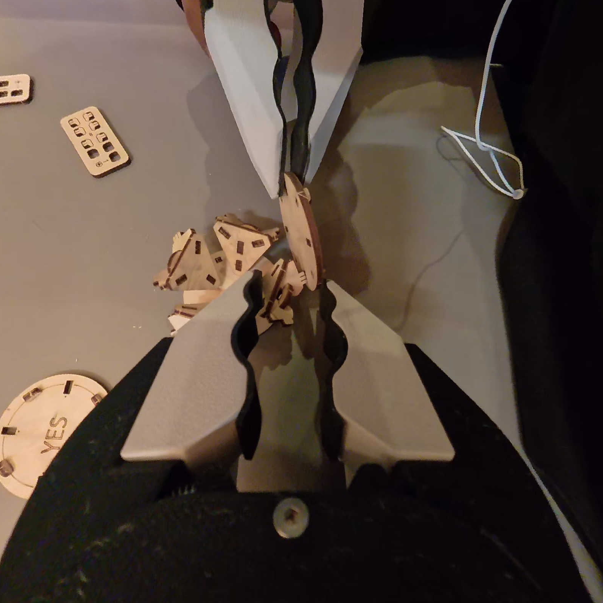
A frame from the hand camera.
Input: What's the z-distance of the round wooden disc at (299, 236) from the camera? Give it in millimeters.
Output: 129mm.
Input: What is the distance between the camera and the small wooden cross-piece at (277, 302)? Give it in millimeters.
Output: 141mm.
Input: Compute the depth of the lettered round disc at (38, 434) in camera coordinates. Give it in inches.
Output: 5.3in.
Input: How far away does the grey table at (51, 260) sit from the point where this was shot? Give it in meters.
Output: 0.168m.
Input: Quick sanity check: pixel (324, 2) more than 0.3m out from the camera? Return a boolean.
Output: False
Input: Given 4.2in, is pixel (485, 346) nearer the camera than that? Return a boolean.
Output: False
